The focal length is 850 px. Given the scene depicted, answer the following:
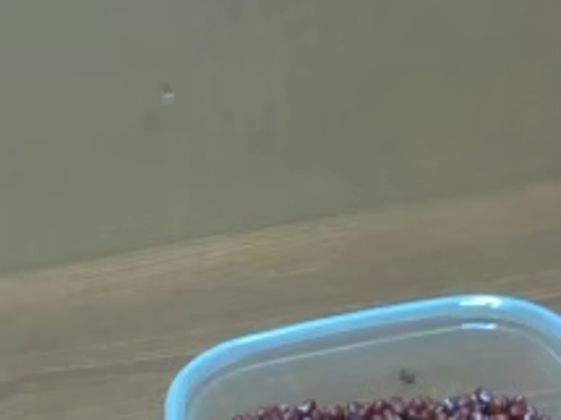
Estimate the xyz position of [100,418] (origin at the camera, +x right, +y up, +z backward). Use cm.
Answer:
(-9.4, -10.8, -42.8)

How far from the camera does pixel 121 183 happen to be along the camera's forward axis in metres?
0.607

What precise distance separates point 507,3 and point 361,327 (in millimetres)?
341

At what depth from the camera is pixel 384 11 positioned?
0.595m

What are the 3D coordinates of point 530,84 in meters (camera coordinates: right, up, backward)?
(0.175, 0.088, -0.631)

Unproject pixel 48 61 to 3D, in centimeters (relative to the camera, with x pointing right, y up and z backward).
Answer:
(-15.8, 10.1, -56.8)

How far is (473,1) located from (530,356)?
32.8 centimetres

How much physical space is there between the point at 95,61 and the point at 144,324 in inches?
7.34

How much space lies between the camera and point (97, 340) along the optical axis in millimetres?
505

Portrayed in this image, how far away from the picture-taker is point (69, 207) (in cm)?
60.7

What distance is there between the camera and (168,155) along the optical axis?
0.605 m

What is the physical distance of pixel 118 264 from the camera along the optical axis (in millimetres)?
604

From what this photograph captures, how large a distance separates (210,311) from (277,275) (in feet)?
0.189

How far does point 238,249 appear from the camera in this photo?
0.602m

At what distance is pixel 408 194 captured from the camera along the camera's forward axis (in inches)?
25.41

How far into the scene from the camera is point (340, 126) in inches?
24.35

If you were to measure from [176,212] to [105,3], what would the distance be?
6.13 inches
